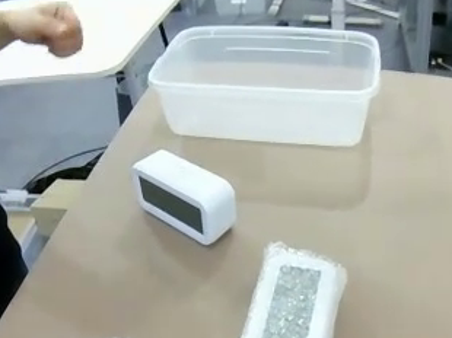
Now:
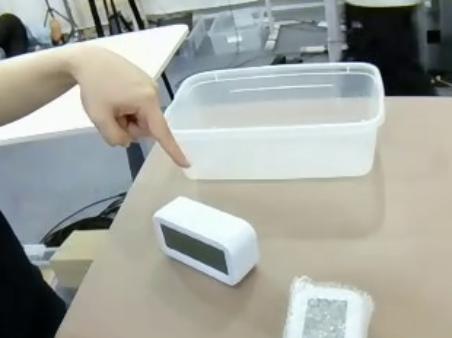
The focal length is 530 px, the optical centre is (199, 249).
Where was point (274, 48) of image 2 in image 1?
[278, 14]
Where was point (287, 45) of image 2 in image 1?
[291, 12]
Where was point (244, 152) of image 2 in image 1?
[231, 111]
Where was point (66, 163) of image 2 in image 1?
[56, 111]
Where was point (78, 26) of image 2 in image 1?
out of view
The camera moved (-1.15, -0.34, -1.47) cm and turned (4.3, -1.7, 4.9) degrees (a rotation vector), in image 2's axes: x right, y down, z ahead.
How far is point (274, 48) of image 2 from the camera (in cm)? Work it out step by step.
Match in image 1: (278, 14)
Lens distortion: too large to triangulate
Depth ≈ 336.4 cm
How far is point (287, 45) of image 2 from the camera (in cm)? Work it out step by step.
Match in image 1: (291, 12)
Lens distortion: too large to triangulate
Depth ≈ 335.5 cm
